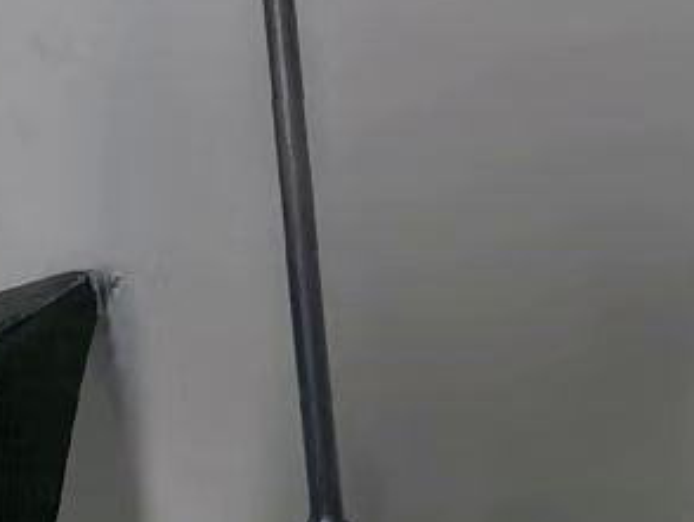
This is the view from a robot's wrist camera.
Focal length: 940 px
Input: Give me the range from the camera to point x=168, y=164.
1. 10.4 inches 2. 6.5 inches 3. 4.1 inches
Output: 3
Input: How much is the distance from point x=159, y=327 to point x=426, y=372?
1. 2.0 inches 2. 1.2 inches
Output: 2
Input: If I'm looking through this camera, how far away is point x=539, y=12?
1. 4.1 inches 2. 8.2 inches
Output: 1
